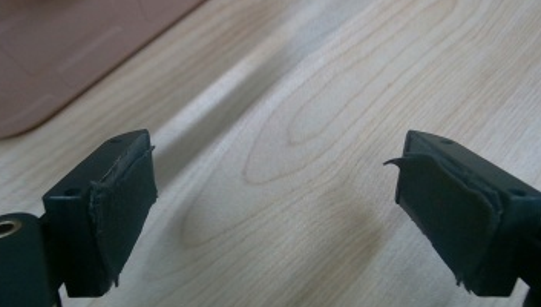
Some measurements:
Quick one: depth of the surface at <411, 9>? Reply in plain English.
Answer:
In camera coordinates, the surface at <411, 9> has a depth of 150 mm.
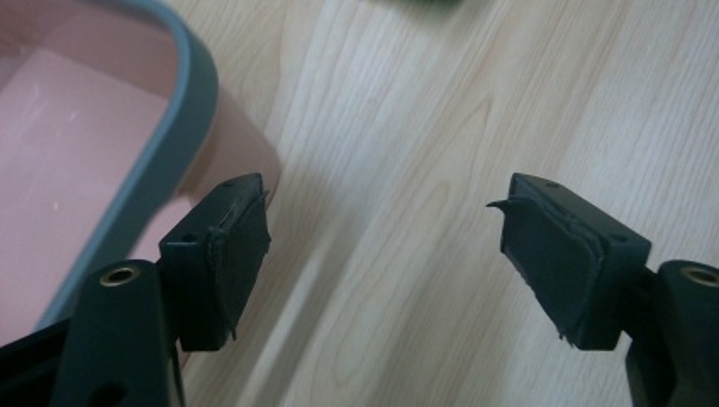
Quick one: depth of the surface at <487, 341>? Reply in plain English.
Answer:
In camera coordinates, the surface at <487, 341> has a depth of 156 mm.
